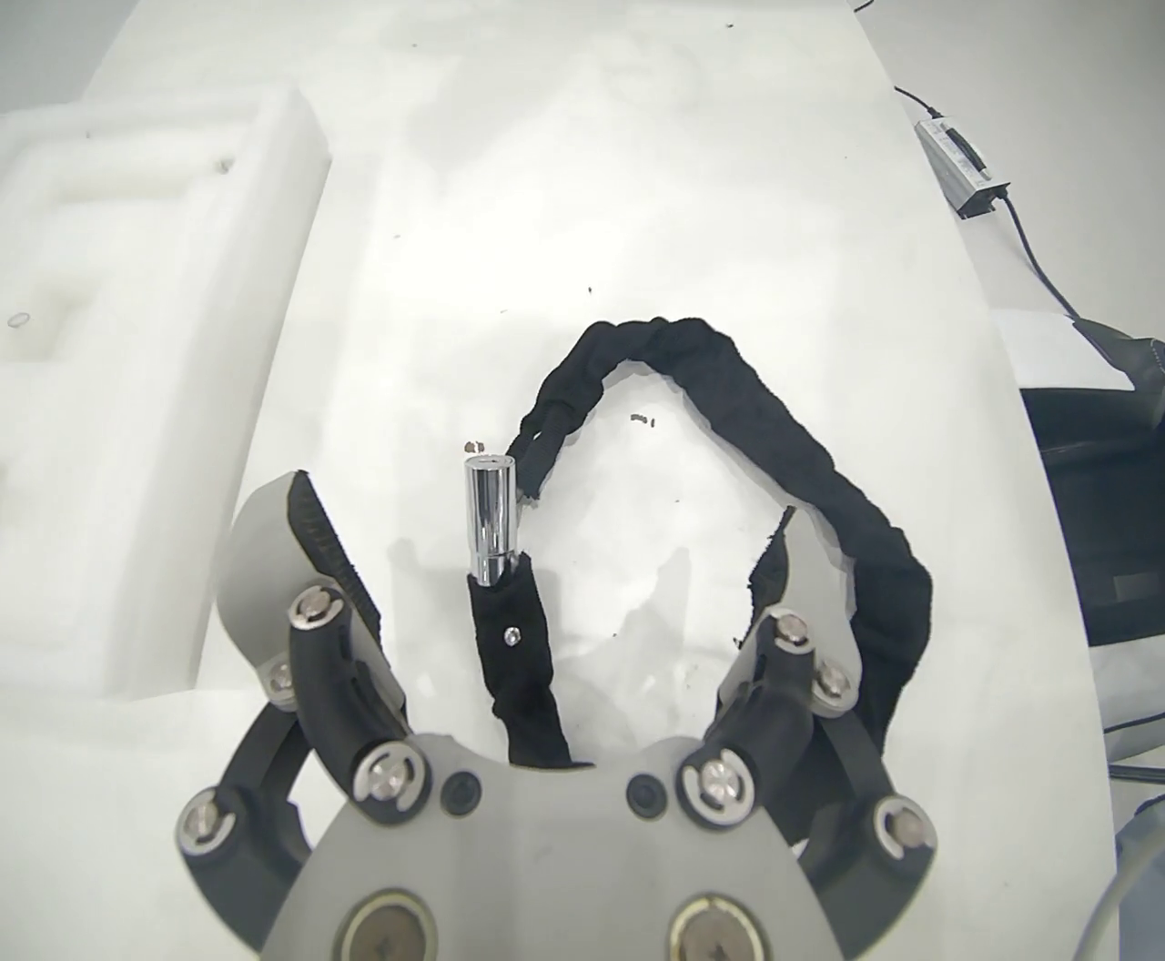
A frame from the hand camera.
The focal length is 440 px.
1. What is the real-world size of the cylinder at x=491, y=475 at its longest in inches? Leave out the unit.
2
2. The cylinder at x=491, y=475 is how far from the camera in inches? Leave out the unit.
6
